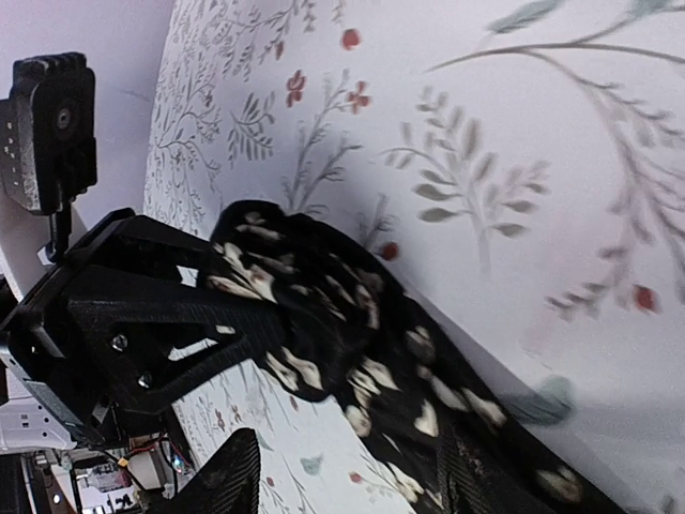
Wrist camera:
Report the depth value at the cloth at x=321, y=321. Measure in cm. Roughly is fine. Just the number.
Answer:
10
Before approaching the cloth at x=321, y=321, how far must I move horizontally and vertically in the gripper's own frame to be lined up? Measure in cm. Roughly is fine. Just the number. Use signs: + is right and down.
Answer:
-1, -3
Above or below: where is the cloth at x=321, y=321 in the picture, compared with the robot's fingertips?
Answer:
above
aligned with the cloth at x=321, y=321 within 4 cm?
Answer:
yes
